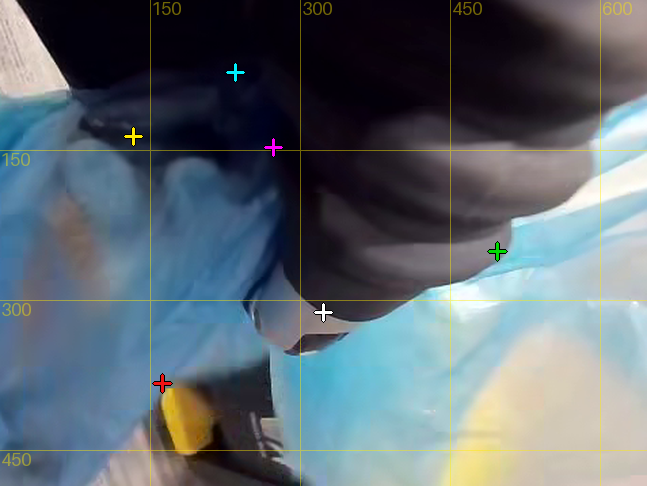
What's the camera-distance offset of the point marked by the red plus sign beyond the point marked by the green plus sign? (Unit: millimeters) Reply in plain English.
57 mm more distance.
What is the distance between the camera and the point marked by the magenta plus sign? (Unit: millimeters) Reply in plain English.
The depth is 80 mm.
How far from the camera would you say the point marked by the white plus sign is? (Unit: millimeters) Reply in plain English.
I'd say 90 mm.
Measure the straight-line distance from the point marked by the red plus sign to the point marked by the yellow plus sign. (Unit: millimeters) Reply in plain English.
Roughly 87 mm in a straight line.
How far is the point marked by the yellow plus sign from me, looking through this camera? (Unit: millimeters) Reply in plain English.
96 mm from the camera.
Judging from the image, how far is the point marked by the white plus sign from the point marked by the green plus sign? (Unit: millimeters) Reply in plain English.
I get 37 mm.
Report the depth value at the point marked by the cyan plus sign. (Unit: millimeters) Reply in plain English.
Looks like 90 mm.
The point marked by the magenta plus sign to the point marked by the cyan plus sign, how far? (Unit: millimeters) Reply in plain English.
Best guess: 23 mm.
